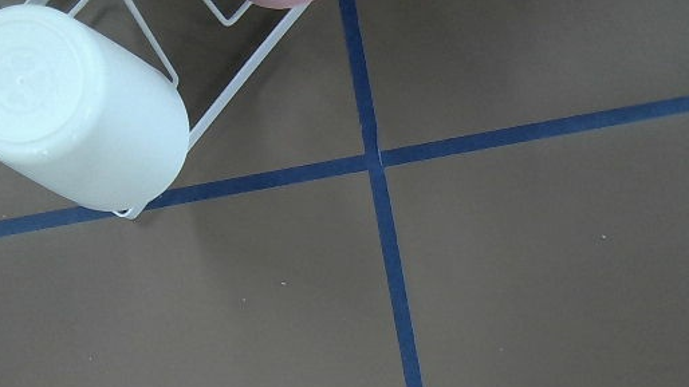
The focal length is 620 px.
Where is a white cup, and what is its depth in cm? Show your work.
Location: (50, 97)
Edge pixels: (29, 176), (108, 41)
Size in pixels = √((108 − 29)² + (176 − 41)²) = 156 px
True size ≈ 5.9 cm
Depth = focal length × true size ÷ size in pixels = 620 × 5.9 ÷ 156 = 23.4 cm
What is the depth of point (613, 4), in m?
0.37
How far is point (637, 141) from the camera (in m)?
0.37
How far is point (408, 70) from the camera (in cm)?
37.5
